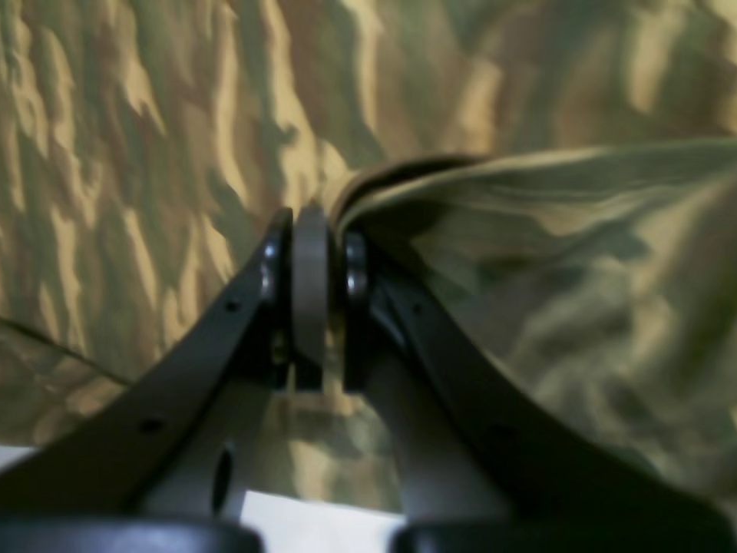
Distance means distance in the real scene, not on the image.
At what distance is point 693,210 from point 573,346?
57 mm

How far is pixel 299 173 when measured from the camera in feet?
0.619

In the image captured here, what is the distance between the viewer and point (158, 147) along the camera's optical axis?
21.1 cm

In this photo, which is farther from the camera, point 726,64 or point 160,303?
point 160,303

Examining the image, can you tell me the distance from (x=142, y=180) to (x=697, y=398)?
0.846 ft

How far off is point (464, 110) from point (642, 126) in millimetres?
59

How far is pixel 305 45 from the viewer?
0.181 meters

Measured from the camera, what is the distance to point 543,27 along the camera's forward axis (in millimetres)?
155

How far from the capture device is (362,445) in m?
0.193

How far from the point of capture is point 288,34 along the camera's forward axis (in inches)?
7.20

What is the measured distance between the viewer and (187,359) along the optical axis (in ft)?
0.219

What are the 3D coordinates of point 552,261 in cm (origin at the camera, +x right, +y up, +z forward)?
(6.1, 0.5, 14.8)

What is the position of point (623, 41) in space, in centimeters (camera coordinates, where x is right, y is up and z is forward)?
(8.4, 7.8, 14.8)

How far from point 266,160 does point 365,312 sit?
130 millimetres

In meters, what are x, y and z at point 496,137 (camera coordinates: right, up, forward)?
(0.047, 0.052, 0.163)

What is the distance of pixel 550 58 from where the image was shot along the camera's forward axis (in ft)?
0.509

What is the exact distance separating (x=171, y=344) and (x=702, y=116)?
246 mm

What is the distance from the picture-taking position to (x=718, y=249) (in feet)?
0.479

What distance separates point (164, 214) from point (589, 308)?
0.654 ft

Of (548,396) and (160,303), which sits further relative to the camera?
(160,303)

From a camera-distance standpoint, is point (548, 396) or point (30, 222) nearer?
point (548, 396)
